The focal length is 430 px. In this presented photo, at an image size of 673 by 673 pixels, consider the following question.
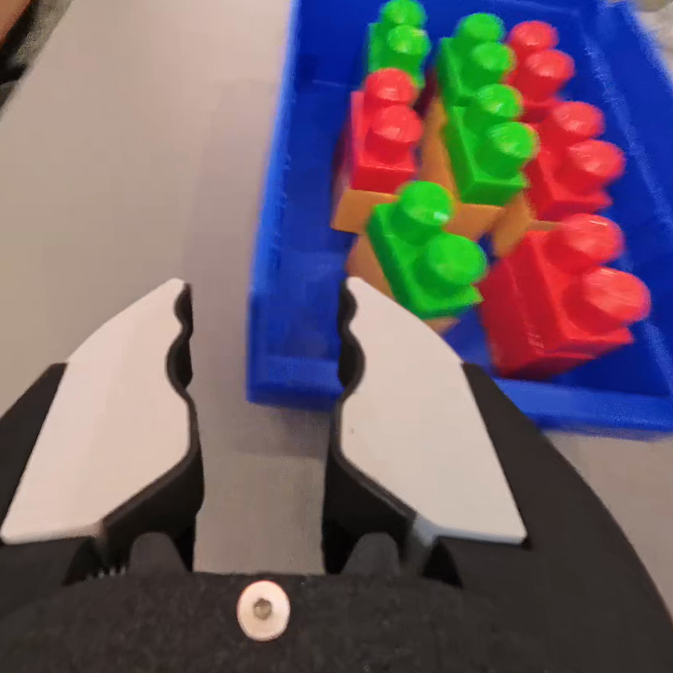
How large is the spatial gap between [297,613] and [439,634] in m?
0.016

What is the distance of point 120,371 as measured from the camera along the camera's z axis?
8.4cm

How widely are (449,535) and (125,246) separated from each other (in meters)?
0.242

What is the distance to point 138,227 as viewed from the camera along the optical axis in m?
0.248

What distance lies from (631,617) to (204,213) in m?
0.265

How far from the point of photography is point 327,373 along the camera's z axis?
7.32 inches

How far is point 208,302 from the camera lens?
0.240 m

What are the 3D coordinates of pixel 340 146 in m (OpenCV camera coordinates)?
(0.001, -0.127, 0.281)

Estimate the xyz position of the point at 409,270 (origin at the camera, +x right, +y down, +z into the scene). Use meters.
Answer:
(0.033, -0.032, 0.209)

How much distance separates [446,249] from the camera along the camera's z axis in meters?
0.193

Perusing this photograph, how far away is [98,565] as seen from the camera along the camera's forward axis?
0.198 ft

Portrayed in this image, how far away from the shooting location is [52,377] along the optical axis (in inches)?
3.15

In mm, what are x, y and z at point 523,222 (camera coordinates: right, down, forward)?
(111, -71, 279)

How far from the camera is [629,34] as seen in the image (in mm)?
274

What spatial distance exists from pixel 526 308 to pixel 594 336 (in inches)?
1.34

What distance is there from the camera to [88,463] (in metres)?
0.066
